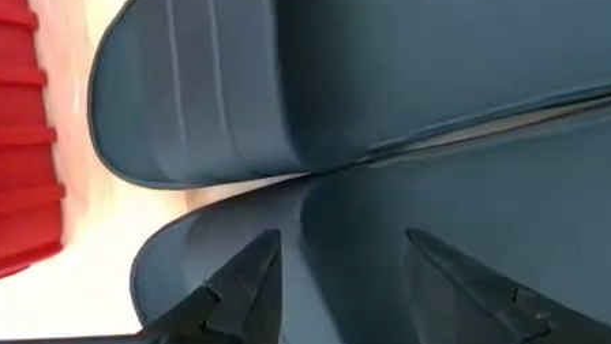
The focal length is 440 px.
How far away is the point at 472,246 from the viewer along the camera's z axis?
0.135 meters

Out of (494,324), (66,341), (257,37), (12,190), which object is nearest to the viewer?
(66,341)

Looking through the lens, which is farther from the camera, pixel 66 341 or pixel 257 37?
pixel 257 37

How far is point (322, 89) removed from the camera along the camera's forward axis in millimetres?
141

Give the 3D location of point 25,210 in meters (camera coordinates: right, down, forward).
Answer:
(-0.152, 0.021, 0.236)

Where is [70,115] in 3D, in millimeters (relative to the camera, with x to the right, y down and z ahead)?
(-134, -32, 250)

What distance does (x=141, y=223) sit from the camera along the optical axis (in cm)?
24.1

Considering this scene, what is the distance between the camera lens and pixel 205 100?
0.145 meters

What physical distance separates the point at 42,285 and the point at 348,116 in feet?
0.793

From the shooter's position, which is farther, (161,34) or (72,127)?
(72,127)

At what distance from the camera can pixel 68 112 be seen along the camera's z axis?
25.0 centimetres

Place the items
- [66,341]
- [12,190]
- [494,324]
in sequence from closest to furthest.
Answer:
[66,341], [494,324], [12,190]

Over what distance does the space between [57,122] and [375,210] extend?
0.659ft

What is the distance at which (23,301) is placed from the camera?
0.286m

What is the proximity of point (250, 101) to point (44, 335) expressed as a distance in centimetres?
24.5

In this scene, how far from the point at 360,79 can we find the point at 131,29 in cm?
10.1

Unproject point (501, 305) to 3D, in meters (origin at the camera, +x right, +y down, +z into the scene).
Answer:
(0.030, 0.020, 0.067)

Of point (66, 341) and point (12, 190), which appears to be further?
point (12, 190)

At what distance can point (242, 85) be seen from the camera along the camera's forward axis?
13.5 centimetres

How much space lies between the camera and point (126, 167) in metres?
0.192

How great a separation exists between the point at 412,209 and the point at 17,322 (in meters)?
0.282

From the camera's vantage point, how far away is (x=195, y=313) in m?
0.065

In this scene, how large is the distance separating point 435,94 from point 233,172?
0.072 metres
